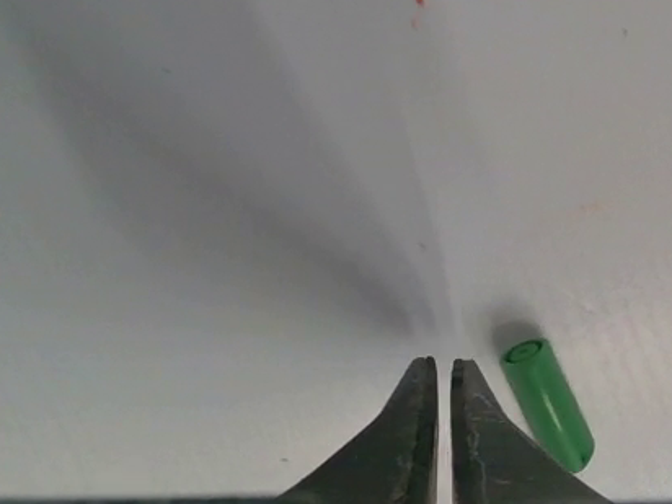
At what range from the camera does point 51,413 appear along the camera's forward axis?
0.550 feet

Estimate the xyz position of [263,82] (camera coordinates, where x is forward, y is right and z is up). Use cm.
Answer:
(14.5, -1.4, 3.3)

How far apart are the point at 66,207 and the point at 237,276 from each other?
3.7cm

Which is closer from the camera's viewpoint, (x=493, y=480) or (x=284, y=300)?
(x=493, y=480)

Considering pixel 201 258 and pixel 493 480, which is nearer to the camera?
pixel 493 480

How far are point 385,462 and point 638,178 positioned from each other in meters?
0.089

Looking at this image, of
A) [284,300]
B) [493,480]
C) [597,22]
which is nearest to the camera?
[493,480]

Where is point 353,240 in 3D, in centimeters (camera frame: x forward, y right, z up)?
(15.1, 0.4, 0.2)

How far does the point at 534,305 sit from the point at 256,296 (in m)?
0.061

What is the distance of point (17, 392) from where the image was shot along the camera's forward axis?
0.167 metres

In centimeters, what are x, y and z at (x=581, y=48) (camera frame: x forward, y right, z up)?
(13.7, 4.9, 4.1)

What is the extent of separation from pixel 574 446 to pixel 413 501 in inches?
3.70

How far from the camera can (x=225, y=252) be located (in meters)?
0.154

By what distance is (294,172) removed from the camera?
0.149m

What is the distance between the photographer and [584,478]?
0.529 ft

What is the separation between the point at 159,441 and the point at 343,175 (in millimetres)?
75

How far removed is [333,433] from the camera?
6.43 inches

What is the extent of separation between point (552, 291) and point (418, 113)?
0.159 ft

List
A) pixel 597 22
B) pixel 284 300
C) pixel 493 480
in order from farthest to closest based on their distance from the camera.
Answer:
pixel 284 300 > pixel 597 22 > pixel 493 480

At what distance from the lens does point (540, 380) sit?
152 mm

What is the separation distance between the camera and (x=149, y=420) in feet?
0.545

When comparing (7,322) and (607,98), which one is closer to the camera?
(607,98)

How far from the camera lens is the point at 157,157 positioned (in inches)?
5.93
